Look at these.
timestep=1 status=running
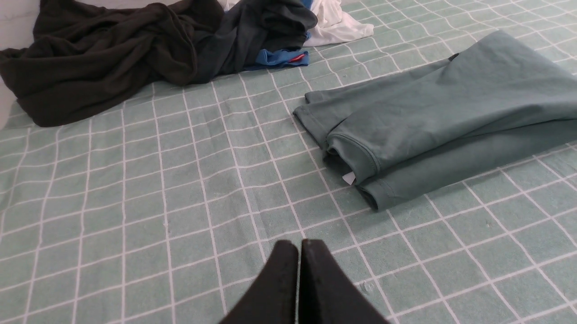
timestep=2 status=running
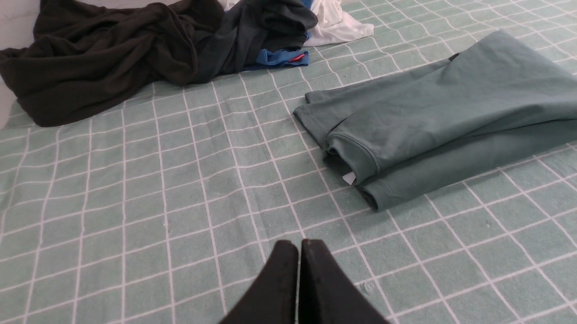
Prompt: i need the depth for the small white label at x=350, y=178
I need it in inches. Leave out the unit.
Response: 17.7

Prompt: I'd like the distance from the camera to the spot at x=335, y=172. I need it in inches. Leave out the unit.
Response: 19.4

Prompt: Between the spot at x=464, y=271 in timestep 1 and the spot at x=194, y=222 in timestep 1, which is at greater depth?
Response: spot at x=194, y=222 in timestep 1

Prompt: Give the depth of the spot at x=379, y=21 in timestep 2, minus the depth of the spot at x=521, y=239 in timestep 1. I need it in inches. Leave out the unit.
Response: 14.4

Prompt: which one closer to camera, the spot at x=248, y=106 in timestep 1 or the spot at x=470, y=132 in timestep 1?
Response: spot at x=470, y=132 in timestep 1

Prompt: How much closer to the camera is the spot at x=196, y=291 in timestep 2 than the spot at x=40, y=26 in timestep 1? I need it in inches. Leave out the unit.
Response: 11.9

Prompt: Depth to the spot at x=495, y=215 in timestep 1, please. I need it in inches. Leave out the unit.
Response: 16.6

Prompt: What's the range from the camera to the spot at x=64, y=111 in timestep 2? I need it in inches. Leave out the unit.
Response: 24.6

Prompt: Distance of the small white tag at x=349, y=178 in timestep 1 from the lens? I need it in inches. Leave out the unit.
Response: 17.6

